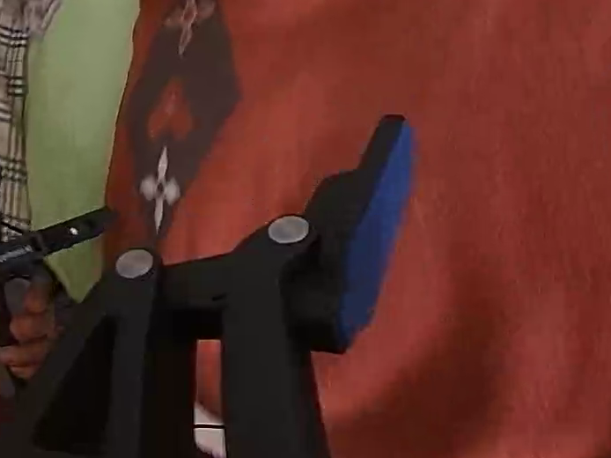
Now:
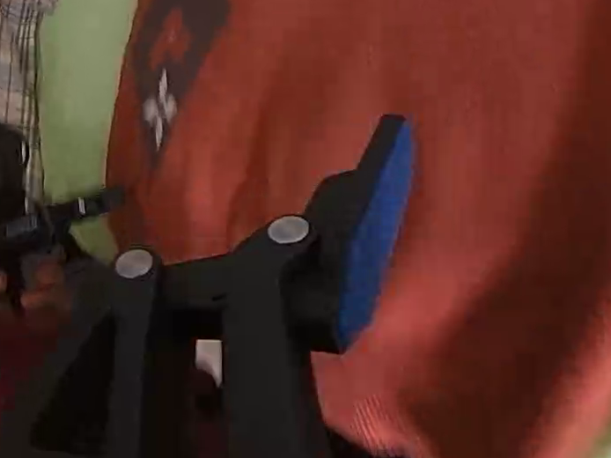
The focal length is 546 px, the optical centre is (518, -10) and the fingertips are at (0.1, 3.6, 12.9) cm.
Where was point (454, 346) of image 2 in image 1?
out of view
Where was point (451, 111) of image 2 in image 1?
[524, 264]
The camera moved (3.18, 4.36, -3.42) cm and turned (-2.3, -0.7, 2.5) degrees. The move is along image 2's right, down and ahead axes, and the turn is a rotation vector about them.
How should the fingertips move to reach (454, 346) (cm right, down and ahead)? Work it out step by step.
Match in image 1: out of view, so can't triangulate
Depth by eye ≈ 14.9 cm
Right of the camera ≈ -2.1 cm
Down from the camera ≈ 11.6 cm
Offset = (right, down, depth) - fingertips = (-2.1, 11.6, 14.9) - (0.1, 3.6, 12.9) = (-2.2, 8.0, 2.0) cm
Between the fingers? no
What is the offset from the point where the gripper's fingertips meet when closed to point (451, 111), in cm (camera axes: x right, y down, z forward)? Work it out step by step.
Match in image 1: (524, 264)
Lens distortion: too large to triangulate
Depth by eye ≈ 18.5 cm
Right of the camera = (x - centre x) * depth / focal length = (451 - 518) * 18.5 / 546 = -2.3 cm
Down from the camera = (y - centre y) * depth / focal length = (111 - (-10)) * 18.5 / 546 = 4.1 cm
Offset = (right, down, depth) - fingertips = (-2.3, 4.1, 18.5) - (0.1, 3.6, 12.9) = (-2.4, 0.5, 5.6) cm
Between the fingers? no
